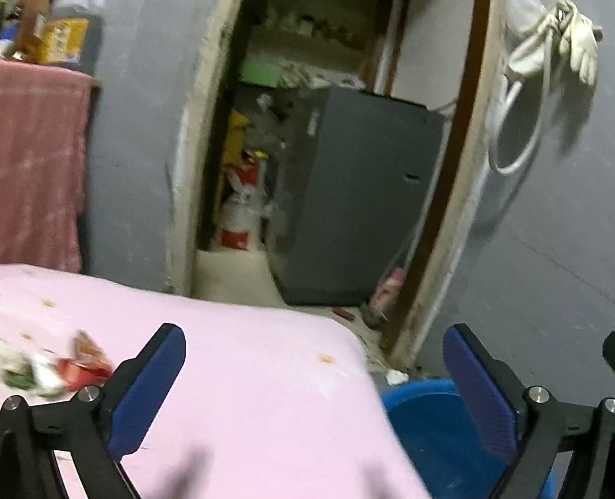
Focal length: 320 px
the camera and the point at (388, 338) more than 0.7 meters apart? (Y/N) Y
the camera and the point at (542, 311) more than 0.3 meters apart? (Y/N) Y
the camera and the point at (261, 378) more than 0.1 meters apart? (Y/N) Y
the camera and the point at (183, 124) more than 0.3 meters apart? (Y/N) Y
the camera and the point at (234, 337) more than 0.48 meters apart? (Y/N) N
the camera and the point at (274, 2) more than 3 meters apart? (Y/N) N
